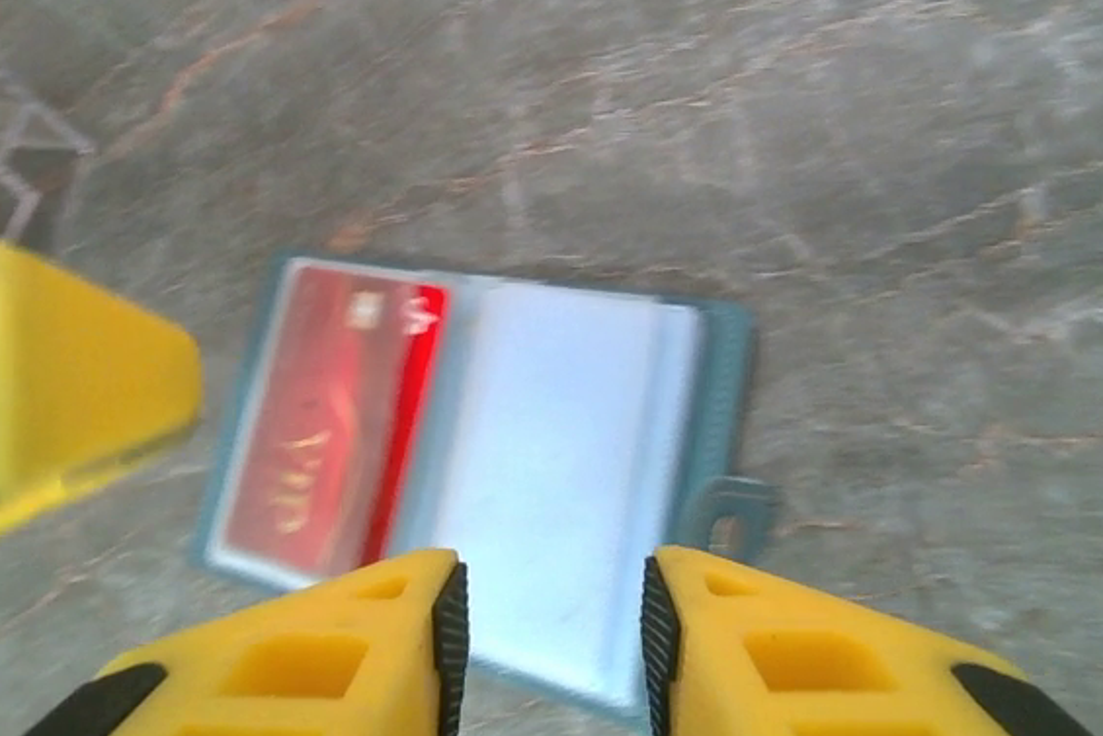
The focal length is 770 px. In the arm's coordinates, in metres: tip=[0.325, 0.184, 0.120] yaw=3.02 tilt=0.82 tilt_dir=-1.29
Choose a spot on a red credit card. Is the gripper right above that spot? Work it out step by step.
Red credit card: at (313, 465)
Going straight down, the gripper lands at: (722, 550)
Gap right in the picture ≈ -0.113 m
Gap up in the picture ≈ 0.023 m
Picture right, in the arm's axes = (cos(yaw), sin(yaw)) = (cos(3.02), sin(3.02)) = (-0.993, 0.121)
Picture up, in the arm's axes = (-sin(yaw), cos(yaw)) = (-0.121, -0.993)
Move = gap right × picture right + gap up × picture up = -0.113 × (-0.993, 0.121) + 0.023 × (-0.121, -0.993) = (0.109, -0.037) m
Target = tip + move = (0.325, 0.184) + (0.109, -0.037) = (0.434, 0.147) m
Distance to move = √(0.109² + (-0.037)²) = 0.115 m
Lined up (within 0.02 m)? 0.115 ≥ 0.02, so no
